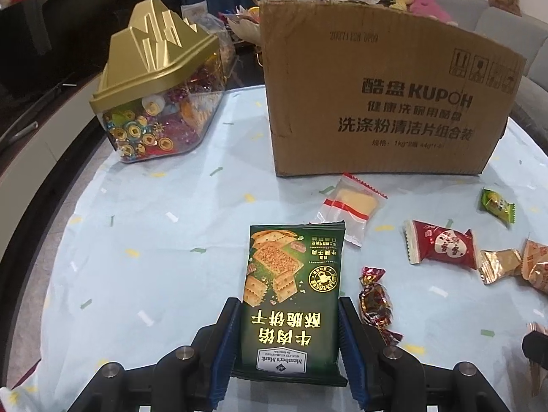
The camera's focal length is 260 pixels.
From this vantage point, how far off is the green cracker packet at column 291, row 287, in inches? The green cracker packet at column 291, row 287 sits about 4.6 inches away.
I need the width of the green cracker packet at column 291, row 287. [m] Around 0.042 meters across.
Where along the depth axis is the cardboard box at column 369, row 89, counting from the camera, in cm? I'd say 15.9 centimeters.
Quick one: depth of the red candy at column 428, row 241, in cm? Approximately 16.9 centimeters.
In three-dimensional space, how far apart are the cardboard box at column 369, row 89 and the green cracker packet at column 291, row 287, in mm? 148 millimeters
